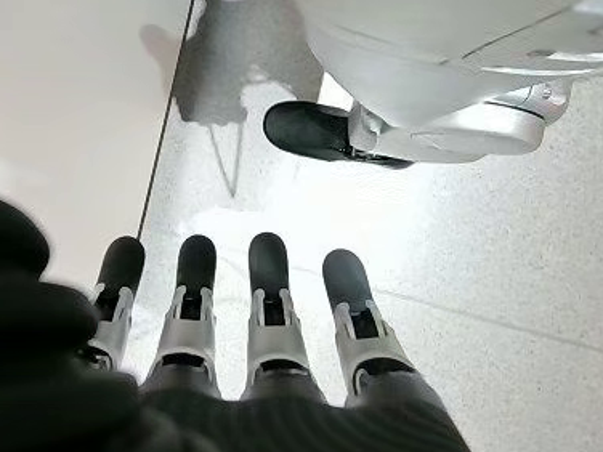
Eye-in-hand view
Operator: Is distance camera to pixel (0, 122) smaller than 50 centimeters?
A) No
B) Yes
Robot: B
Operator: depth of pixel (592, 180)
A) 45.3 centimeters
B) 66.5 centimeters
C) 143.1 centimeters
D) 97.6 centimeters
Robot: B
Operator: Give me the range from the camera to pixel (265, 164).
A) 119.4 centimeters
B) 62.1 centimeters
Robot: B
